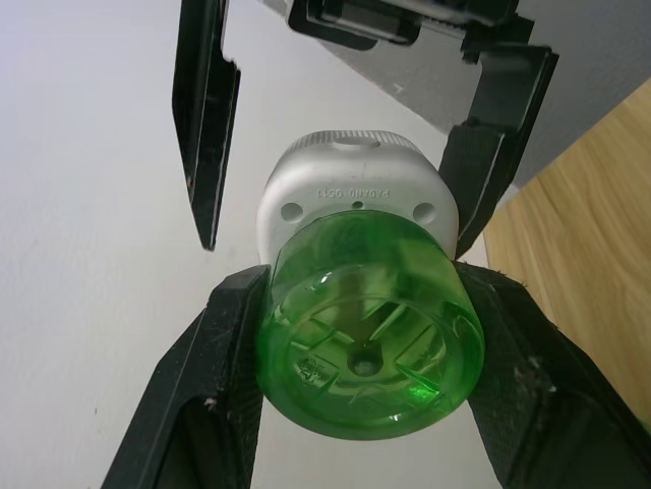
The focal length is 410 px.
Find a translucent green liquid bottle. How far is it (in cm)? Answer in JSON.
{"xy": [371, 338], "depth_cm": 7.3}
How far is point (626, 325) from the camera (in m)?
0.264
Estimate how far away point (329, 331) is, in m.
0.072
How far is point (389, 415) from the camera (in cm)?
7.9
